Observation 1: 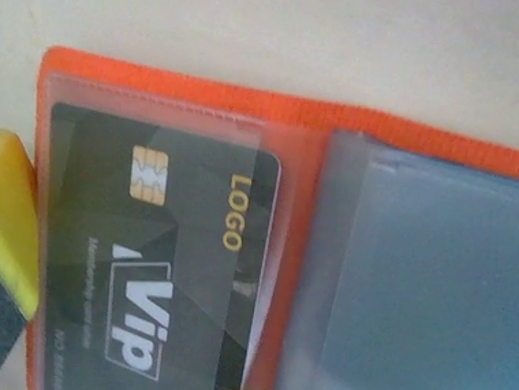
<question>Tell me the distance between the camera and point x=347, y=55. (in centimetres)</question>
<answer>10.2 centimeters.</answer>
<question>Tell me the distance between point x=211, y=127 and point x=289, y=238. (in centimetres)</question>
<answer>2.7 centimeters.</answer>
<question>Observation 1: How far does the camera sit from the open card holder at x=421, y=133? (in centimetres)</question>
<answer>9.8 centimeters.</answer>
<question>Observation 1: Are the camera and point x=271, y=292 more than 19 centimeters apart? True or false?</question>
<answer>False.</answer>
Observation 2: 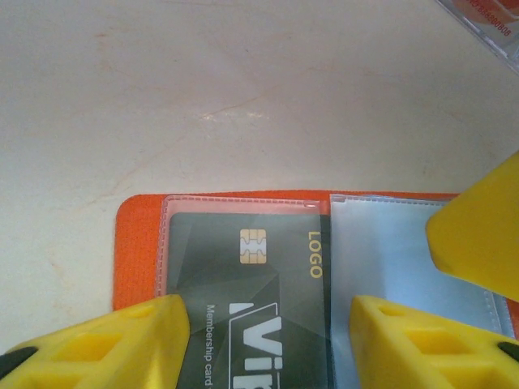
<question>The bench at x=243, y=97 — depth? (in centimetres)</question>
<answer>12.0 centimeters.</answer>
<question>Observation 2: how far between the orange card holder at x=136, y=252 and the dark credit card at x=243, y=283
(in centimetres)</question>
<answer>3.4 centimeters.</answer>
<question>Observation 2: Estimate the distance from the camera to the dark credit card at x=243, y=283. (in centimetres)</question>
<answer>10.1 centimeters.</answer>
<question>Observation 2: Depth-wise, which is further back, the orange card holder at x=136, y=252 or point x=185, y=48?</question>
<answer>Point x=185, y=48.</answer>
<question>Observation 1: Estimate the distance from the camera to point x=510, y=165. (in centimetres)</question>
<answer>9.3 centimeters.</answer>
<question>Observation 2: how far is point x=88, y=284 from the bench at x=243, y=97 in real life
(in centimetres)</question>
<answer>8.1 centimeters.</answer>
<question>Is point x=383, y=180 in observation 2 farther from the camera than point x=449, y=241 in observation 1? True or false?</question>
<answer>True.</answer>
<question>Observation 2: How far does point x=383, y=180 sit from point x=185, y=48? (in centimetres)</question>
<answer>9.2 centimeters.</answer>
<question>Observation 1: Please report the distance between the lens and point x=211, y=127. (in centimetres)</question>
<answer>10.8 centimeters.</answer>
